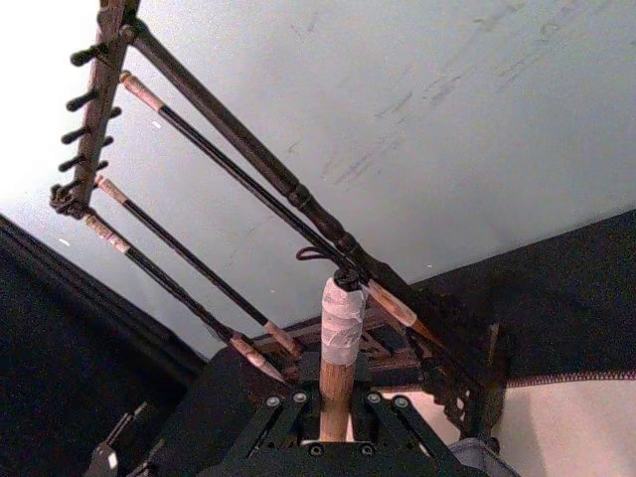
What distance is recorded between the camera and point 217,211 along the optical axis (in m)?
0.566

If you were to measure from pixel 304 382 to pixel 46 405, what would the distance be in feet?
3.417

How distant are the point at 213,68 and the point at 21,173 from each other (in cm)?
61.0

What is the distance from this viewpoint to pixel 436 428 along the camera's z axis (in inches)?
11.77

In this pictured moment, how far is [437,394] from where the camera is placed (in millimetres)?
243

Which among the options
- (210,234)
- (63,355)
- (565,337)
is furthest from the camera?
(63,355)

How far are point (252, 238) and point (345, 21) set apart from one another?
339mm

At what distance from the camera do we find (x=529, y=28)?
259 millimetres

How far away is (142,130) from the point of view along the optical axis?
51.3cm

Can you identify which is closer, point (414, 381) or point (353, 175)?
point (414, 381)

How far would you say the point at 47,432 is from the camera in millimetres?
890

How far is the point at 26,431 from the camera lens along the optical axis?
873mm

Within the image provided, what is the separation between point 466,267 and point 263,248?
0.289 m

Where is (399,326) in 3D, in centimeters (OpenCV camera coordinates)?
(5.3, 5.6, 24.8)

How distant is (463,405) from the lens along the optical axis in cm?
25.5

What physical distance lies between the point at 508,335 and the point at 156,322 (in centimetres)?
95.8

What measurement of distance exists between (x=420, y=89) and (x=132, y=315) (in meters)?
0.971

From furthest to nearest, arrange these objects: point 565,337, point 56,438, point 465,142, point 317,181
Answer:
1. point 56,438
2. point 317,181
3. point 465,142
4. point 565,337

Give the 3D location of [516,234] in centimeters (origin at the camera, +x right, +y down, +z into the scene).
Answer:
(19.2, -0.5, 37.2)

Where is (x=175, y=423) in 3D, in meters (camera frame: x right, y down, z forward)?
(-0.302, 0.399, 0.836)

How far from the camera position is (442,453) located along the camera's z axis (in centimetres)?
11.1

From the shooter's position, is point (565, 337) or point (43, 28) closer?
point (565, 337)

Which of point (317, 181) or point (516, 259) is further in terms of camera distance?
point (317, 181)
